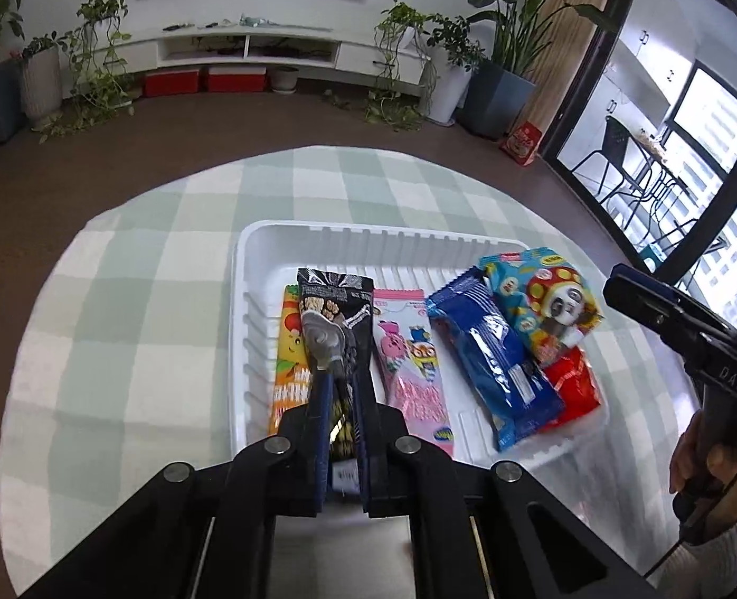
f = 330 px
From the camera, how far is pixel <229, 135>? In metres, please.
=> 1.347 m
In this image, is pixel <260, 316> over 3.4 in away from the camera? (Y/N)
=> Y
